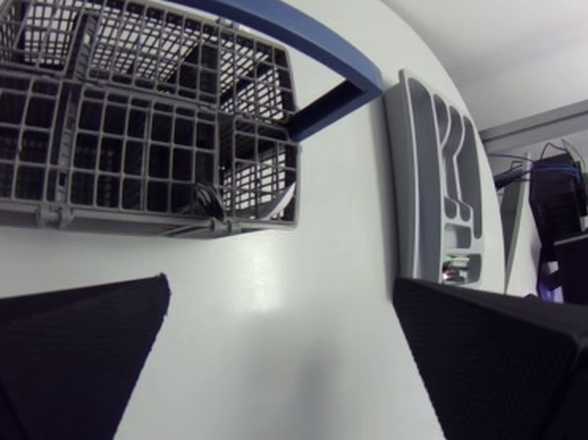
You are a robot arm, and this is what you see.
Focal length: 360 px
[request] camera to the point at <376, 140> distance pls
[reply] 21.0 inches
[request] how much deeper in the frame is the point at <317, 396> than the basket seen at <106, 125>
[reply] 8.4 inches
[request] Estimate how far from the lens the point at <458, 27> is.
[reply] 29.1 inches
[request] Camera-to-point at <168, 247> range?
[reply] 12.1 inches
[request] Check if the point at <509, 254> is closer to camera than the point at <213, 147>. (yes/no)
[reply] No
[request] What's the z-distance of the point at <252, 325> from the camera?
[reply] 13.9 inches
